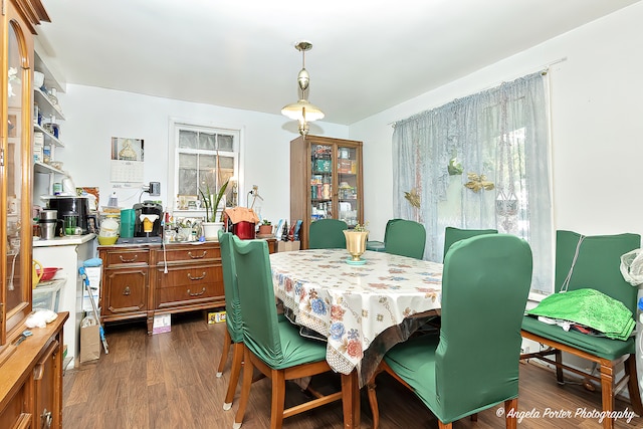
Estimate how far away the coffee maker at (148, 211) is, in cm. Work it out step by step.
Edges: (150, 200), (149, 237)
Physical size ≈ 36.0 cm
Size in pixels = √((150 - 149)² + (237 - 200)²) = 37 px
Focal length ≈ 320 px
Distance = focal length · physical size / size in pixels = 320 · 36.0 / 37 = 311.4 cm
